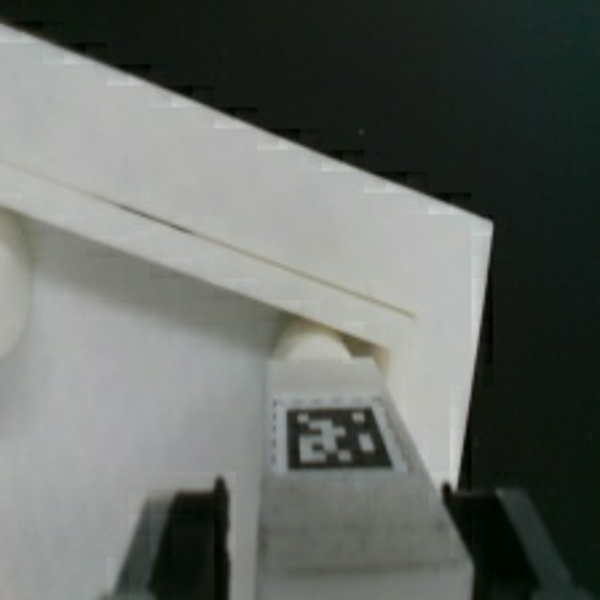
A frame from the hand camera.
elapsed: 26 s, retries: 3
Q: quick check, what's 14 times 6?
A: 84
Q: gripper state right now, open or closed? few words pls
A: Open, fingers apart
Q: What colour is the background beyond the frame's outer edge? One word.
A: Black
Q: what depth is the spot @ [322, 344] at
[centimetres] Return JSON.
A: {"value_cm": 13.2}
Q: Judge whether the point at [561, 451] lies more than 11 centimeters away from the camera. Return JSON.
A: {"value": true}
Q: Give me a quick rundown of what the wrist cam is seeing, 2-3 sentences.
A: A pale block-like piece with a black and white square marker on it sits near the inside corner of a white frame or tray. Two dark, blurry gripper fingers show at the bottom, one on each side of the piece. The area outside the frame is very dark, and part of a rounded pale object is visible at the left edge.
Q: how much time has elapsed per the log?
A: 26 s
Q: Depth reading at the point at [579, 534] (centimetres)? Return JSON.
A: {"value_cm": 17.3}
